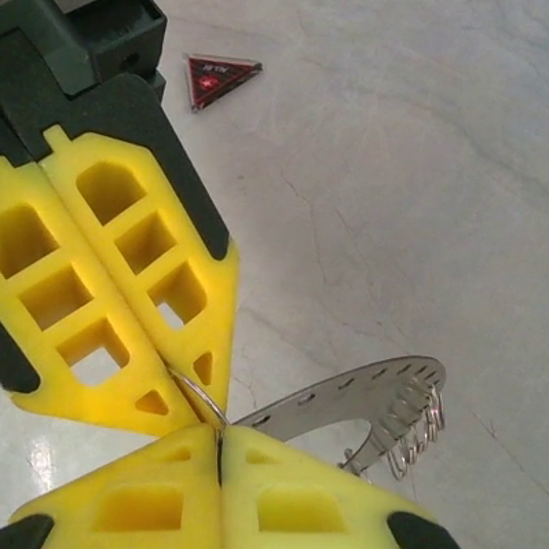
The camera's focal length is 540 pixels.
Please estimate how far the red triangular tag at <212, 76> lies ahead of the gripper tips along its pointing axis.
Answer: The red triangular tag at <212, 76> is 38.0cm ahead.
